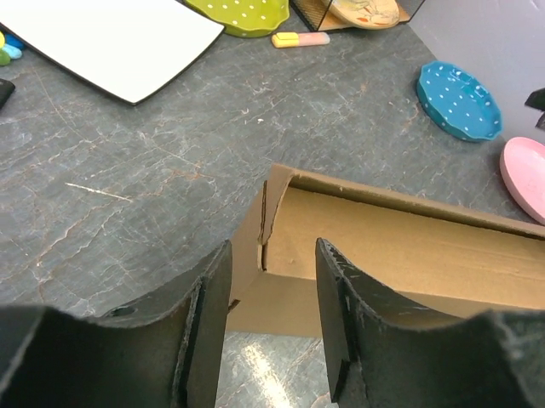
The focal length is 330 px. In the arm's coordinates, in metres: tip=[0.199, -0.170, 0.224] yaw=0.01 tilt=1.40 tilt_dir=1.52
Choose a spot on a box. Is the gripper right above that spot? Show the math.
Box: at (461, 261)
Spot straight below the gripper: (249, 274)
Offset right in the picture ~ 0.151 m
Offset up in the picture ~ 0.021 m
Picture right, in the arm's axes = (cos(yaw), sin(yaw)) = (cos(0.01), sin(0.01)) = (1.000, 0.010)
Picture up, in the arm's axes = (-sin(yaw), cos(yaw)) = (-0.010, 1.000)
Move = offset right * picture right + offset up * picture up = 0.151 * (1.000, 0.010) + 0.021 * (-0.010, 1.000) = (0.151, 0.023) m
Target = tip + move = (0.199, -0.170) + (0.151, 0.023) = (0.350, -0.147) m
Distance to move = sqrt(0.151**2 + 0.023**2) = 0.153 m
Lined up (within 0.02 m)? 0.153 >= 0.02, so no
